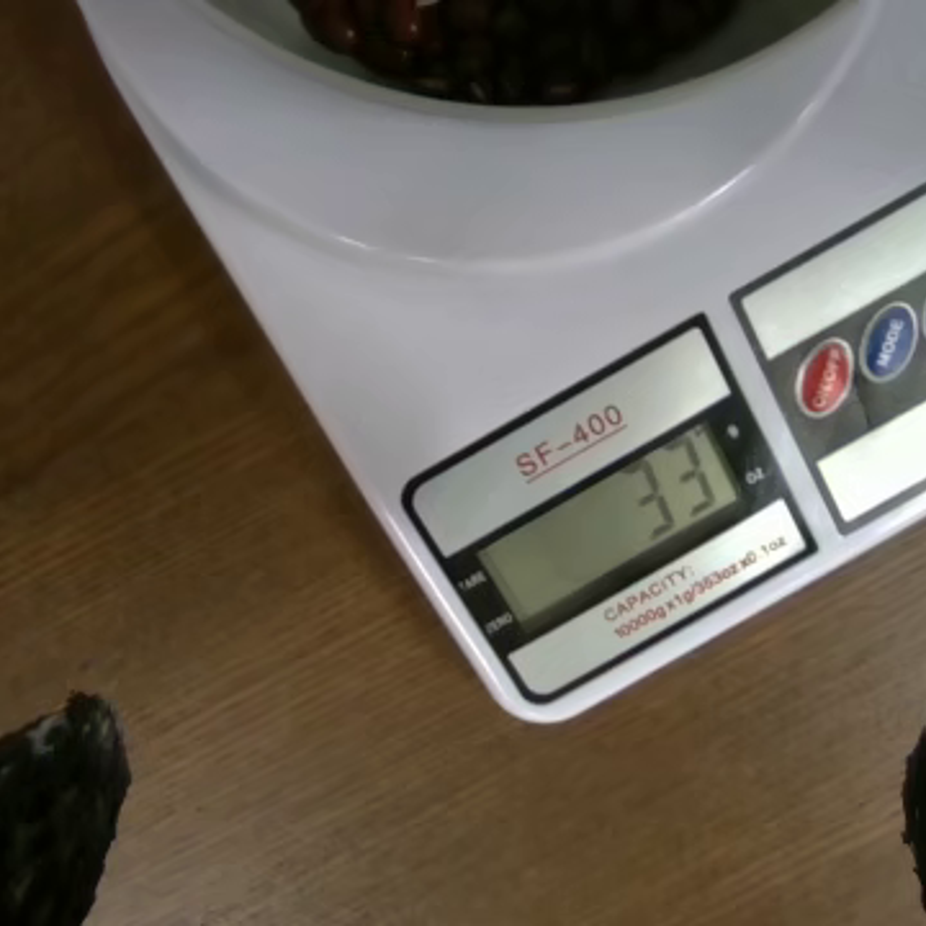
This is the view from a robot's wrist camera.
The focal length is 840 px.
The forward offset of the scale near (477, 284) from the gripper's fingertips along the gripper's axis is 3.3 inches.
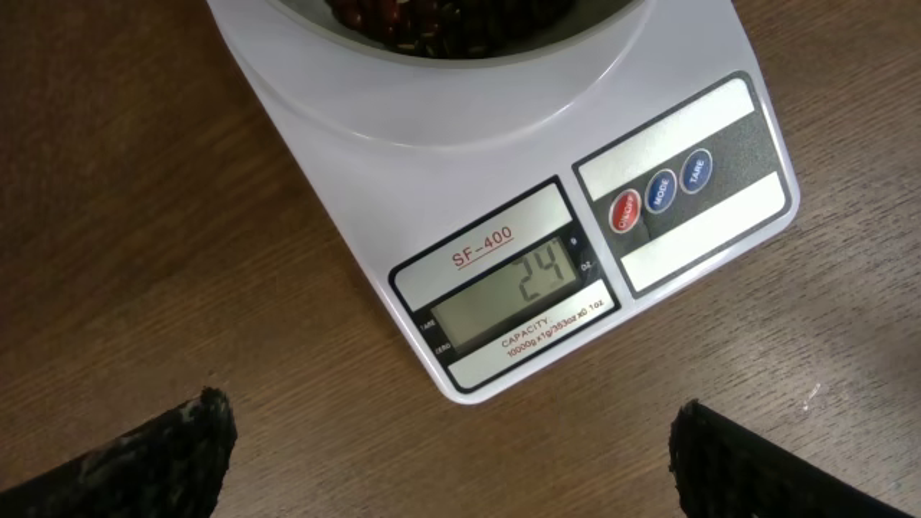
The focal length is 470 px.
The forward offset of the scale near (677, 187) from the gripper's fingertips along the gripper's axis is 3.5 inches.
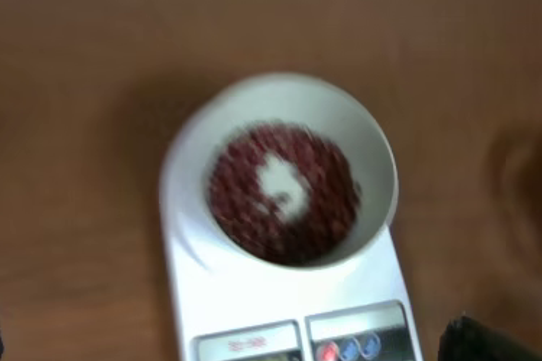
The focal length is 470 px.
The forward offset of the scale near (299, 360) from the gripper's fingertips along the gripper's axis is 5.5 inches.
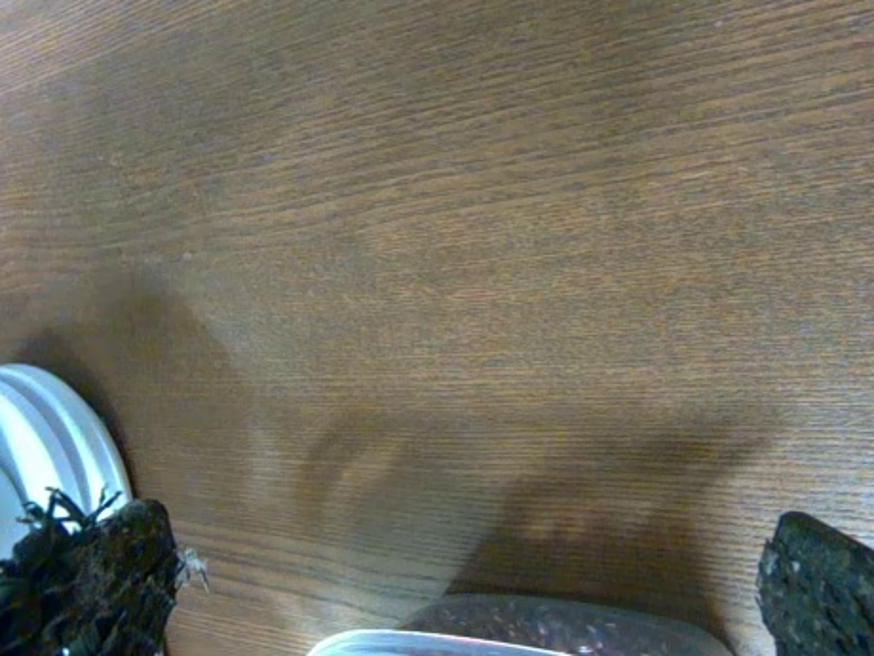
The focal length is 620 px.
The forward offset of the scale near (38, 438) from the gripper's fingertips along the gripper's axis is 6.9 inches.
